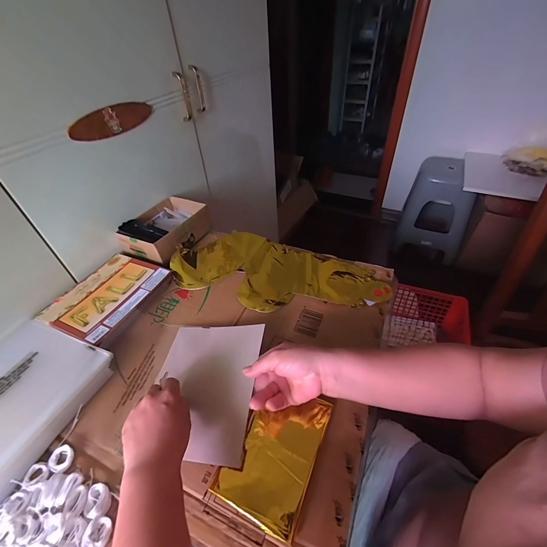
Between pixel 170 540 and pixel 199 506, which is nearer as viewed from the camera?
pixel 170 540

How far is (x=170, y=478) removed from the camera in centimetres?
26.6

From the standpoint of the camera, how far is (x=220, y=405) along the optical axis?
389 millimetres

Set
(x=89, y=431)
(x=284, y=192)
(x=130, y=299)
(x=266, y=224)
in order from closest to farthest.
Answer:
(x=89, y=431) → (x=130, y=299) → (x=266, y=224) → (x=284, y=192)

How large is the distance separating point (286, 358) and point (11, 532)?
0.352 metres

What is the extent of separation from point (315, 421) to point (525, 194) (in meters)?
1.795

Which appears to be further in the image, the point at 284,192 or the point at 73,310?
the point at 284,192

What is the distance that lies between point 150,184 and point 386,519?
894 mm

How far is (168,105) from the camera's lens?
68.3 cm

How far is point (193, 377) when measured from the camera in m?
0.421

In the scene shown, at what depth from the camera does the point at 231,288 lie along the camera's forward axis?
570 millimetres

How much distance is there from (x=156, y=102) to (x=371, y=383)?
76.3 cm

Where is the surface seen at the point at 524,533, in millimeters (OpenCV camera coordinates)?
(171, 177, 188)

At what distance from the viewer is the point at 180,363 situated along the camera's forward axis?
445 millimetres

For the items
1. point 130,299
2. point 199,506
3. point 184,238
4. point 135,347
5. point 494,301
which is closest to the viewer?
point 199,506

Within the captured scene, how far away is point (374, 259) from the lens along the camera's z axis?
198.1cm

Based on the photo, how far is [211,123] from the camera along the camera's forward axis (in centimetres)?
177.6

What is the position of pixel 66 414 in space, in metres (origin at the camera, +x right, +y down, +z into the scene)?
(-0.281, 0.191, 0.375)

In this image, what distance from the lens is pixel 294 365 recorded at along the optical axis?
342 mm

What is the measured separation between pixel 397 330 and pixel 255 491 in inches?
31.13

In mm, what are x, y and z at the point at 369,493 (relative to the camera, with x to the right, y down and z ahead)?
(167, 383, 480)

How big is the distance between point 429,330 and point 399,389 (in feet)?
2.454

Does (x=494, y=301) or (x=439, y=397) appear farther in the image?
(x=494, y=301)
